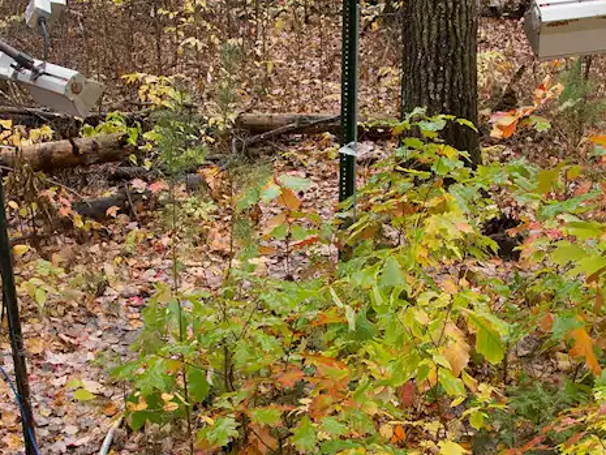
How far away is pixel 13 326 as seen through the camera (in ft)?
11.7

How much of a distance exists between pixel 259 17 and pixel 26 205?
4.79 meters

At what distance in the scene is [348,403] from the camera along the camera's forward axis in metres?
3.08

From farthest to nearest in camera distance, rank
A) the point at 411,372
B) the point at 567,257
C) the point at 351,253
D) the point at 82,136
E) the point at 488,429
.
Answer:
1. the point at 82,136
2. the point at 351,253
3. the point at 488,429
4. the point at 411,372
5. the point at 567,257

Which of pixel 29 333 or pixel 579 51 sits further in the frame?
pixel 29 333

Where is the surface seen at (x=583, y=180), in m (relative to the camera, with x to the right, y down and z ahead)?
(1.94, -0.32, 6.33)

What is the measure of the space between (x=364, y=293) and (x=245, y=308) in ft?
2.24

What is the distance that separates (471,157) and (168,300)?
3.13 meters

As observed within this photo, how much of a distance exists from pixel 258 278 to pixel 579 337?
5.85 feet

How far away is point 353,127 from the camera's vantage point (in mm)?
4914

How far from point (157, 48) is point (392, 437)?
251 inches

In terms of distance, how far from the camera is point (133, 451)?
4.34 meters

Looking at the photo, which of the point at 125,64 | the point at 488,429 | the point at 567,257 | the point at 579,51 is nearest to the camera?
the point at 579,51

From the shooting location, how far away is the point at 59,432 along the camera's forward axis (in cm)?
453

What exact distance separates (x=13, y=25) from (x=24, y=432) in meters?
6.21

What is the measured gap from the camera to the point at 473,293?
11.3 feet

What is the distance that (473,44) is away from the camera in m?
6.51

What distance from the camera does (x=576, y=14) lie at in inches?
86.4

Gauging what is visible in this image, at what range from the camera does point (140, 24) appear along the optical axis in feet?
31.8

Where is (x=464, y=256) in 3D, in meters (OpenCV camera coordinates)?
(0.85, 0.15, 4.77)

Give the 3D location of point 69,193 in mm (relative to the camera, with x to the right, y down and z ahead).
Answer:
(-1736, -245, 6786)

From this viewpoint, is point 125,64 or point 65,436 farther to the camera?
point 125,64
